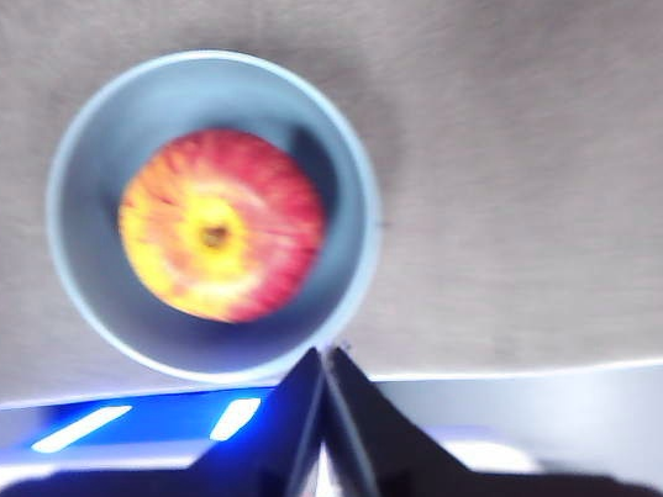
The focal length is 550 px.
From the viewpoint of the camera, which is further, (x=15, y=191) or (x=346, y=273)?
(x=15, y=191)

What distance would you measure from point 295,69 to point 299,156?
45 millimetres

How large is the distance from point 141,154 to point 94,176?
0.025 m

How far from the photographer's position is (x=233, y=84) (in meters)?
0.227

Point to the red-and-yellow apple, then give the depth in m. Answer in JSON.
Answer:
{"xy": [221, 223], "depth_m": 0.201}

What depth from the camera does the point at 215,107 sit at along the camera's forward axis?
0.240 metres

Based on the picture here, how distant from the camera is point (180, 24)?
26.3cm

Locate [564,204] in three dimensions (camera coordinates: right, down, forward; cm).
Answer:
(10.9, -2.1, 26.1)

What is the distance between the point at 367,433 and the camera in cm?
8.8

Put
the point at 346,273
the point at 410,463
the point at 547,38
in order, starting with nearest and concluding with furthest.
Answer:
the point at 410,463
the point at 346,273
the point at 547,38

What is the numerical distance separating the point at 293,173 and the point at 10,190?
15.1 centimetres

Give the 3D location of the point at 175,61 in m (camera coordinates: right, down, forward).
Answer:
(-0.058, -0.070, 0.208)

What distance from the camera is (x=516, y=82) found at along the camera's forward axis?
260mm

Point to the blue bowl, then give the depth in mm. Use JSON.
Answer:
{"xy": [84, 280], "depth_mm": 216}

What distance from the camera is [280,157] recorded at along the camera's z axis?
21.1 centimetres

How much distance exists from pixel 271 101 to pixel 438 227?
96mm

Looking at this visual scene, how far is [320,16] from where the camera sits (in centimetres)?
26.1

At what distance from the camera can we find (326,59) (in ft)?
0.859
